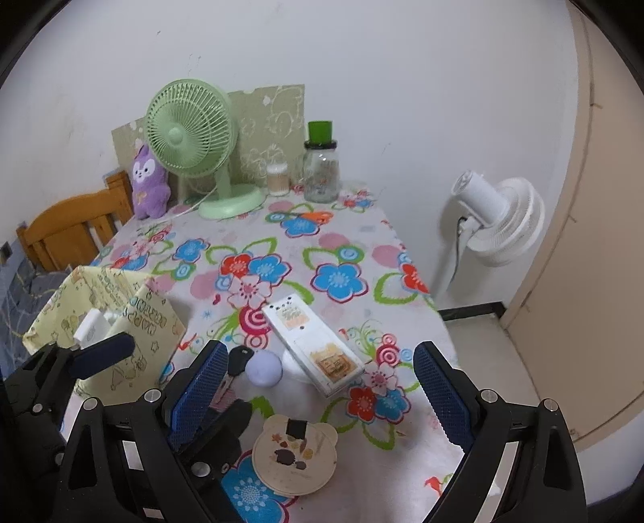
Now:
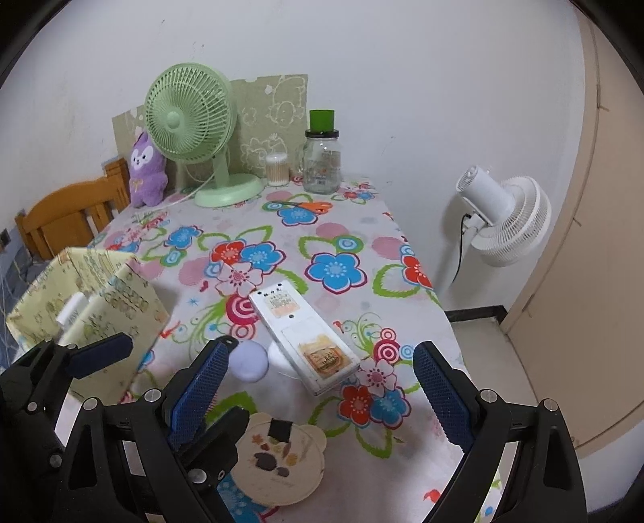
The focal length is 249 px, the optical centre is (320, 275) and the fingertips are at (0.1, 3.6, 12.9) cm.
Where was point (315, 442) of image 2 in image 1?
[328, 438]
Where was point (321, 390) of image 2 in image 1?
[331, 392]
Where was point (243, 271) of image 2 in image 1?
[252, 283]
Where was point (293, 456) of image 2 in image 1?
[309, 450]
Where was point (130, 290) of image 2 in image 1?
[150, 308]
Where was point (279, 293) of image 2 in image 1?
[289, 306]
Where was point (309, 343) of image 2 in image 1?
[319, 351]
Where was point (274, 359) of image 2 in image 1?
[287, 366]
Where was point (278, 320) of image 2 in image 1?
[290, 331]
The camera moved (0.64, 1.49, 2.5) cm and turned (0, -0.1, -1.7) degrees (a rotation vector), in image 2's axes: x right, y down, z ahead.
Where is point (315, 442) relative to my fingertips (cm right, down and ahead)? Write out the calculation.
Match in image 1: (328, 438)
Lens distortion: too large to triangulate
Depth ≈ 16.1 cm
Right of the camera ≈ -0.3 cm
Down from the camera ≈ 13.0 cm
From the fingertips = (right, down, depth) − fingertips = (-0.3, 13.0, 16.1) − (0.1, 3.6, 12.9) = (-0.4, 9.4, 3.2) cm
If I closed now, would that point be between the fingertips? no
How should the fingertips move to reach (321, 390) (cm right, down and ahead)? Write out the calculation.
Match in image 1: (331, 392)
Lens distortion: small
With the camera's turn undone = (331, 392) rotated by (0, 0.1, 1.7) degrees = (328, 392)
Disparity in x = 328 − 321 = 7 px, too small to triangulate
Depth ≈ 16.8 cm
Right of the camera ≈ 0.1 cm
Down from the camera ≈ 8.4 cm
From the fingertips = (right, down, depth) − fingertips = (0.1, 8.4, 16.8) − (0.1, 3.6, 12.9) = (0.0, 4.8, 3.9) cm
If I closed now, would that point be between the fingertips? no
